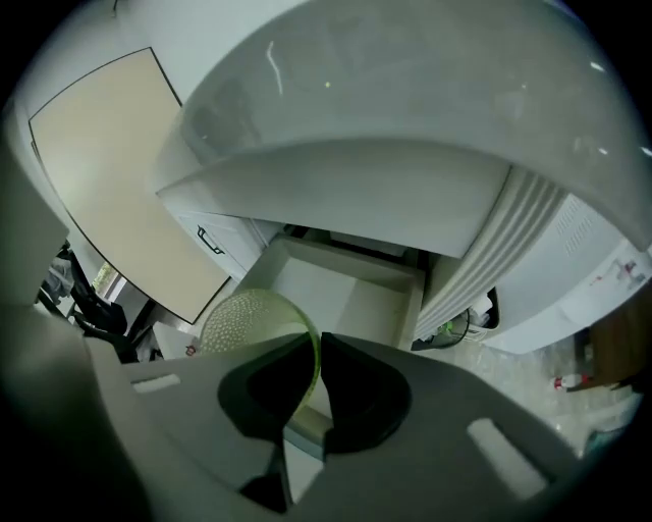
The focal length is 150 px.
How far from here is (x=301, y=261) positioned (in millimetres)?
304

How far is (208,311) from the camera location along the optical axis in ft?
3.375

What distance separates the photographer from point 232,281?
110.1 centimetres

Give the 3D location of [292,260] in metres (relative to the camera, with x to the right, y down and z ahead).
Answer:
(-0.065, 0.003, 0.310)

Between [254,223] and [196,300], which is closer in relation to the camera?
[254,223]

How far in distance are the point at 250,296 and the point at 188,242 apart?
109.3 centimetres

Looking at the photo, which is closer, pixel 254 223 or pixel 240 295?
pixel 240 295

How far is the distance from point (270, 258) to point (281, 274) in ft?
0.133

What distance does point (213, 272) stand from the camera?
100.8 centimetres

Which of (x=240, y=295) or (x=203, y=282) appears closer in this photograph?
(x=240, y=295)

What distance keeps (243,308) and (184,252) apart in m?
1.109

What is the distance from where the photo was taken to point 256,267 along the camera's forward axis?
0.265m

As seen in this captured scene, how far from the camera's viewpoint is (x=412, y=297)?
181mm

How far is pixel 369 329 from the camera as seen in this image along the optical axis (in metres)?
0.215

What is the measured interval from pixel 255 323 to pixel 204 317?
4.340 feet

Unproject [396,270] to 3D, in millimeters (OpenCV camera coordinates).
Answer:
(101, 16, 203)

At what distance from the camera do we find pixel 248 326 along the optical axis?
127mm

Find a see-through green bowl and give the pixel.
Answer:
[245, 318]
